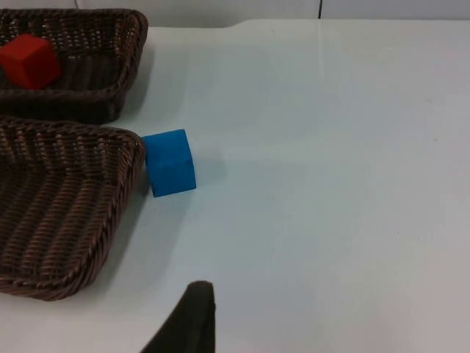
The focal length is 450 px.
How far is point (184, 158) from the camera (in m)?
0.468
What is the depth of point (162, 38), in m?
0.703
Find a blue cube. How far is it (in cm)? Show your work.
Position in the image: (170, 162)
Edges: (163, 132), (175, 193)
Apparent size = √((175 − 163)² + (193 − 132)²) = 62 px
Physical size ≈ 6.8 cm
Distance from the camera = focal length × physical size ÷ apparent size = 450 × 6.8 ÷ 62 = 49.4 cm
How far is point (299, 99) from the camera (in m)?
0.599
